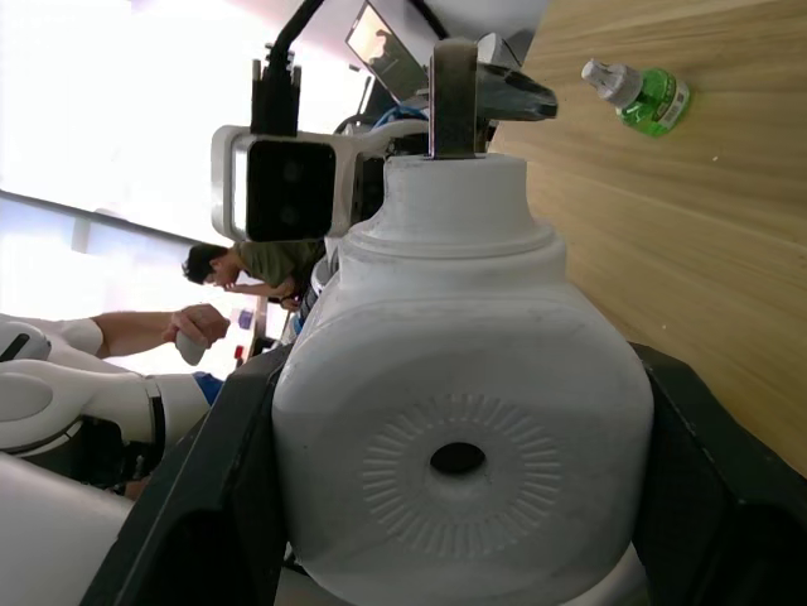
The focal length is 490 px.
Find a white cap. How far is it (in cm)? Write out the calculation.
Position in the image: (618, 82)
Edges: (583, 67), (639, 94)
Size in the image = √((639 - 583)² + (94 - 67)²) = 62 px
Actual size ≈ 4.5 cm
Depth = focal length · actual size / size in the image = 490 · 4.5 / 62 = 35.6 cm
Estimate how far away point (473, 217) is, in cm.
7.1
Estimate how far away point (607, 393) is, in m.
0.068
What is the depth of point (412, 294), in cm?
7.0
